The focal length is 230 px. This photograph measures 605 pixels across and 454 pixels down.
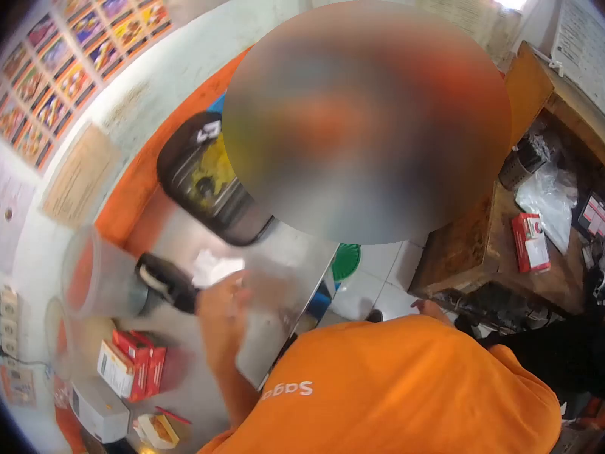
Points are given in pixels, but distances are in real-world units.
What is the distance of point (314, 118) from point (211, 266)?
51.1 cm

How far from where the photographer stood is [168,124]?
639mm

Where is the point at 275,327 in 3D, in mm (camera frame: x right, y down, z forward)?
(-64, 231, 498)

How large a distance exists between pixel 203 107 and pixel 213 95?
0.206 ft

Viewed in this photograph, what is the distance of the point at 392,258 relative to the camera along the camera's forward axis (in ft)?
4.231

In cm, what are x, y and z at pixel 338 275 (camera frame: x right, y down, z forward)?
(15.5, 21.1, 99.0)

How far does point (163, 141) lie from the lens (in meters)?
0.651

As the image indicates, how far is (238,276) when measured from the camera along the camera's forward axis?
0.317m

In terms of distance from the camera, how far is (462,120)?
0.671 m

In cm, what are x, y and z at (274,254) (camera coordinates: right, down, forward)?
(-6.8, 6.6, 56.4)

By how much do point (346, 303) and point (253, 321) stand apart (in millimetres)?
849

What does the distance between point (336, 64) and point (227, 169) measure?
46.9 centimetres

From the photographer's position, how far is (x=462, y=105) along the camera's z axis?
25.07 inches

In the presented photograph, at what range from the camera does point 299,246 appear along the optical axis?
1.852 feet

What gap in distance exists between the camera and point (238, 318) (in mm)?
286

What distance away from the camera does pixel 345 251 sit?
991mm
